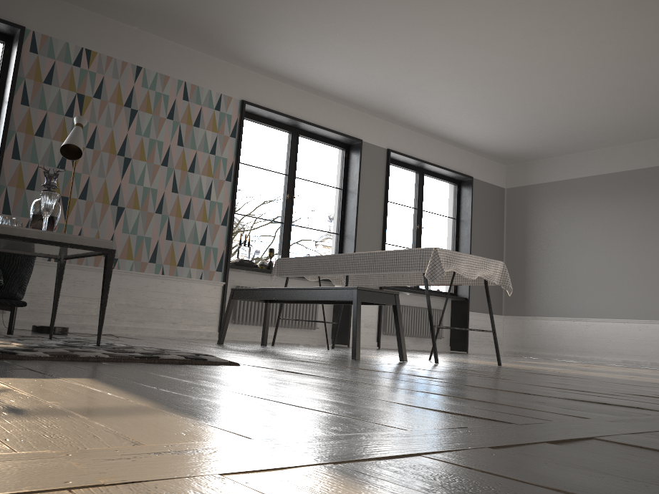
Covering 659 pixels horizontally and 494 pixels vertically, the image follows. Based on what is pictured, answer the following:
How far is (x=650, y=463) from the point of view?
98 centimetres

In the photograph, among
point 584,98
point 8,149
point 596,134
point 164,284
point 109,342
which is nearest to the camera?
point 109,342

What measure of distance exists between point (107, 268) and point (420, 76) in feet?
16.0

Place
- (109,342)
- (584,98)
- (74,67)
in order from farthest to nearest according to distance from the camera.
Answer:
(584,98) → (74,67) → (109,342)

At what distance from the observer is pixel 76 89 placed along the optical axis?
5812 millimetres

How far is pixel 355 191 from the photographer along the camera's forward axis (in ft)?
26.3

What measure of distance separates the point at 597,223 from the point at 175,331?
6003 millimetres

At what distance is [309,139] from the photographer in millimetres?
7865

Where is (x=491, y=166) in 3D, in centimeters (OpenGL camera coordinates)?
(256, 127, -994)

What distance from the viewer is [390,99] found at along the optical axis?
25.1 feet

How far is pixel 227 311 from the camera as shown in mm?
5189

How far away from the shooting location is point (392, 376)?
2612 millimetres

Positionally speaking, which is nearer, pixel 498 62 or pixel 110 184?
pixel 110 184

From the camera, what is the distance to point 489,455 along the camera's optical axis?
92cm

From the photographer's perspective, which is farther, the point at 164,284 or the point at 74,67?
the point at 164,284

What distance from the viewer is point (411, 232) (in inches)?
2136

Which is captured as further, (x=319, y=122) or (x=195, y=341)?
(x=319, y=122)

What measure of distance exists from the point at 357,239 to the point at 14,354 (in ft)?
20.0

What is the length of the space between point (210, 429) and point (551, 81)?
6.69 metres

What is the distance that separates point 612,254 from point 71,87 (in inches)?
278

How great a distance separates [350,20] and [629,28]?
8.17ft

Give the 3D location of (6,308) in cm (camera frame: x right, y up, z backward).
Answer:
(-197, -37, -388)

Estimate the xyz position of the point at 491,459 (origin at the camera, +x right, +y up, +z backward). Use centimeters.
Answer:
(22, -29, -89)
